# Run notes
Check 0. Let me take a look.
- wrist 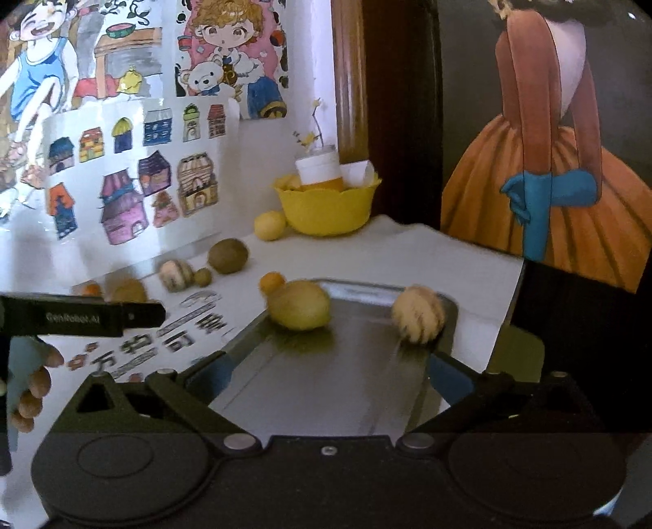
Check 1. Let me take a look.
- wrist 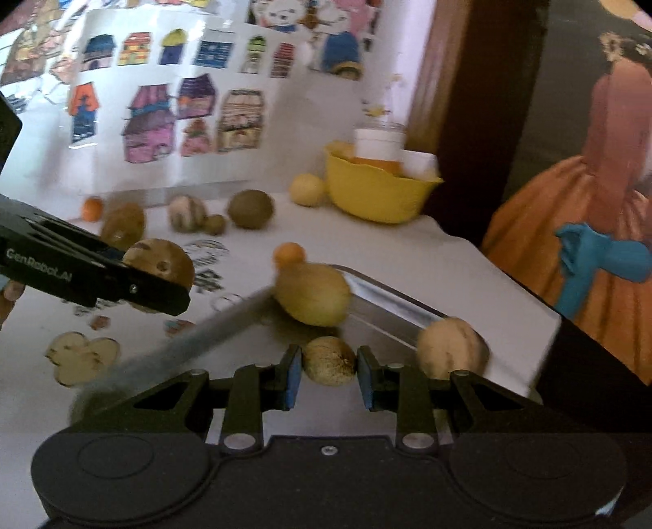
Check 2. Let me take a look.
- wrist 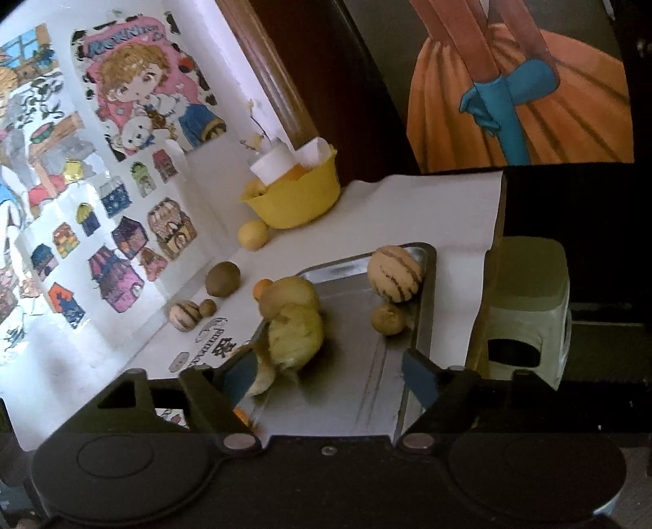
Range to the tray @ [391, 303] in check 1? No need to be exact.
The depth is 31 cm.
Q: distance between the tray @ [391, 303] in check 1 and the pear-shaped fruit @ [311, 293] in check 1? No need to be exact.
Close to 10 cm.
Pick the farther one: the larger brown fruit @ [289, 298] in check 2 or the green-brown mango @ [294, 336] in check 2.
The larger brown fruit lies farther out.
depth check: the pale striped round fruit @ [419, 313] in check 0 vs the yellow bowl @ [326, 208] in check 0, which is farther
I'd go with the yellow bowl.
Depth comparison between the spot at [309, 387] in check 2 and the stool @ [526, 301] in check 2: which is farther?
The farther one is the stool @ [526, 301] in check 2.
